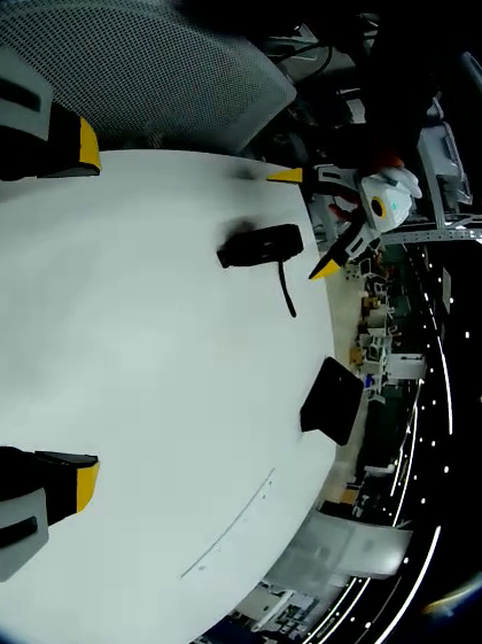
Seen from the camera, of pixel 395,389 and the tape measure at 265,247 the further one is pixel 395,389.
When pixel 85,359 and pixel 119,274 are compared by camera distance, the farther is pixel 119,274.
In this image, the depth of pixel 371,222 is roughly 284 mm.
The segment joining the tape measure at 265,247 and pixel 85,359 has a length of 249 mm.
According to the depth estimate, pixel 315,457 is 603 mm from the camera.
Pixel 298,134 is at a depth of 958 mm.
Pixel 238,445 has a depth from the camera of 323 mm.
